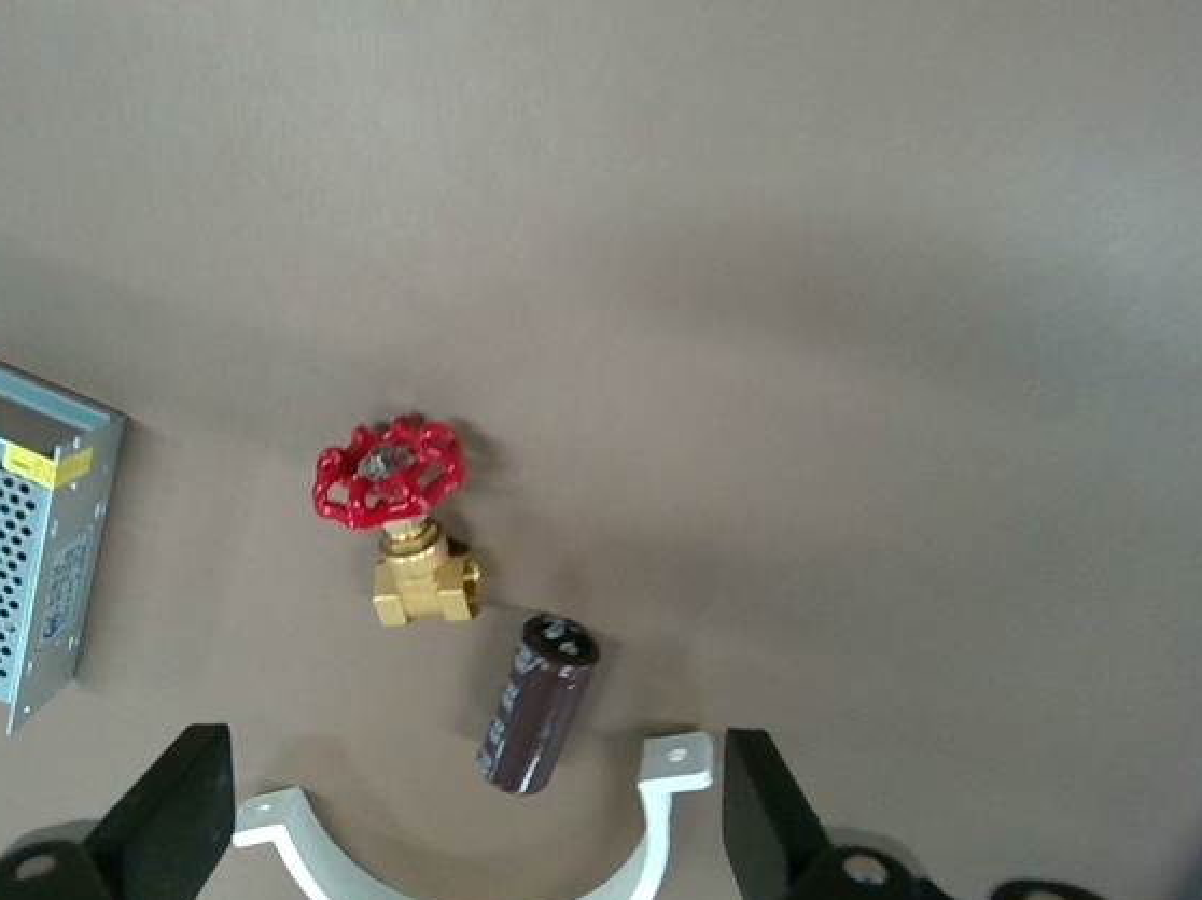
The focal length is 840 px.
**Question:** Looking at the picture, what's the actual width of the electrolytic capacitor @ column 535, row 705? Measure in m. No need to be exact. Format: JSON
**Answer:** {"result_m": 0.03}

**Question:** Work out how long the electrolytic capacitor @ column 535, row 705 is. Measure in m. No need to be exact. Format: JSON
**Answer:** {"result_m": 0.07}

**Question:** What depth would a depth sensor at the camera report for the red-handled brass valve @ column 401, row 517? Measure in m. No need to be exact. Format: JSON
**Answer:** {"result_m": 0.26}

